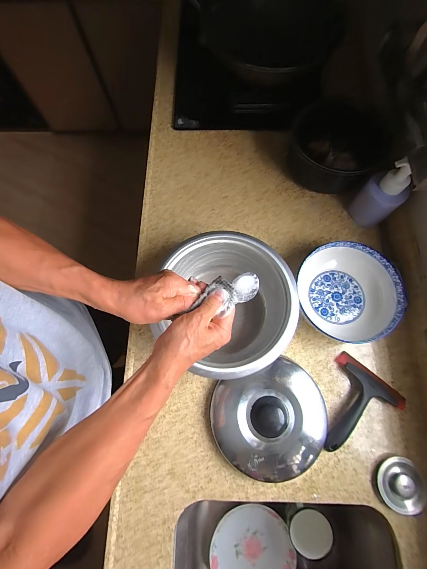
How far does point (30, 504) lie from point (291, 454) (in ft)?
1.278

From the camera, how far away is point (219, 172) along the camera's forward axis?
664mm

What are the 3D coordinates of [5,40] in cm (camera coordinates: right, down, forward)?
(-94.1, -110.3, 117.8)

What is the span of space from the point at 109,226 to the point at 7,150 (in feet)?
2.731

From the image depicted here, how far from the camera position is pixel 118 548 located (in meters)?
0.444

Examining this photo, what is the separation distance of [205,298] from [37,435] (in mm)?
251

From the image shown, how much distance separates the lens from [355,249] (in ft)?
1.739

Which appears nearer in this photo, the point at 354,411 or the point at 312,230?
the point at 354,411

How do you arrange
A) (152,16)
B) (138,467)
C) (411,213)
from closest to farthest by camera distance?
(138,467) < (411,213) < (152,16)

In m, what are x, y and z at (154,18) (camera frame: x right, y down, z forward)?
(-0.248, -1.121, 1.099)

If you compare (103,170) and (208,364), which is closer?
(208,364)

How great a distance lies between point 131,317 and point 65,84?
65.12 inches

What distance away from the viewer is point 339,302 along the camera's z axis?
0.550 meters

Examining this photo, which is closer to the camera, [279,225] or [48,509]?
[48,509]

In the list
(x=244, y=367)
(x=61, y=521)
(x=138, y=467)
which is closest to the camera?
(x=61, y=521)

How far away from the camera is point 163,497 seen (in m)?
0.464

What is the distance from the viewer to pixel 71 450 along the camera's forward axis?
27.9cm

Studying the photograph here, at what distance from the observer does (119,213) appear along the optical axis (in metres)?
1.618

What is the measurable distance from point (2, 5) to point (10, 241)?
4.766 ft

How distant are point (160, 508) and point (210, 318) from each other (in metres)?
0.378

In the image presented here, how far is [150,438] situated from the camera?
0.494 metres

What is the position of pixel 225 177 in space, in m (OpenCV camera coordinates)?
(0.029, -0.272, 0.660)

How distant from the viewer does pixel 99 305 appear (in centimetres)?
32.5
